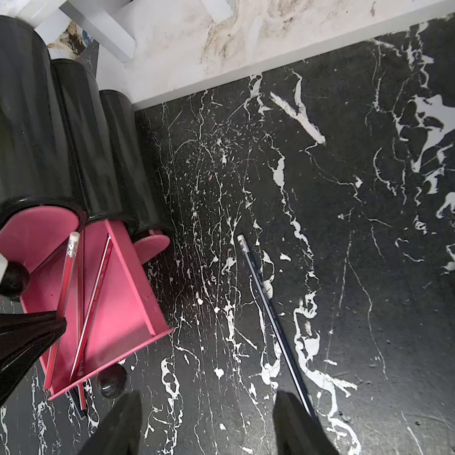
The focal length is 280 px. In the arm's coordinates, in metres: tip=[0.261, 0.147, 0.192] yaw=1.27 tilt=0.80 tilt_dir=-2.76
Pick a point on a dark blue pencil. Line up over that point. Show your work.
Dark blue pencil: at (269, 306)
Spot straight below the gripper: (321, 333)
Error right in the image ≈ -0.045 m
Error up in the image ≈ 0.021 m
Image right, in the arm's axes = (cos(yaw), sin(yaw)) = (cos(1.27), sin(1.27)) = (0.296, 0.955)
Image up, in the arm's axes = (-sin(yaw), cos(yaw)) = (-0.955, 0.296)
Move = error right · image right + error up · image up = -0.045 · (0.296, 0.955) + 0.021 · (-0.955, 0.296) = (-0.033, -0.037) m
Target = tip + move = (0.261, 0.147) + (-0.033, -0.037) = (0.228, 0.110) m
Length of the move = √((-0.033)² + (-0.037)²) = 0.050 m
Lined up to begin with (within 0.02 m)? 0.050 ≥ 0.02, so no
